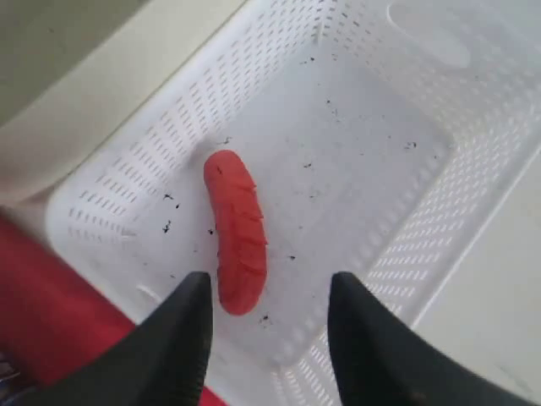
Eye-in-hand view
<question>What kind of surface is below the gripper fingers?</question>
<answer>The bottom of a white plastic basket</answer>
<question>distance camera the red sausage at pixel (237,229)
[inches] Just the number.</question>
<answer>9.1</answer>
<question>Left or right of the gripper: the red sausage at pixel (237,229)?</question>
<answer>left</answer>
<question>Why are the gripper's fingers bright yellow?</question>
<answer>The gripper's fingers aren't yellow; they look black or dark grey.</answer>
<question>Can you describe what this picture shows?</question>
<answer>A pair of dark gripper fingers reaches toward a white plastic basket that holds a red, sausage-shaped object and some small dark specks.</answer>
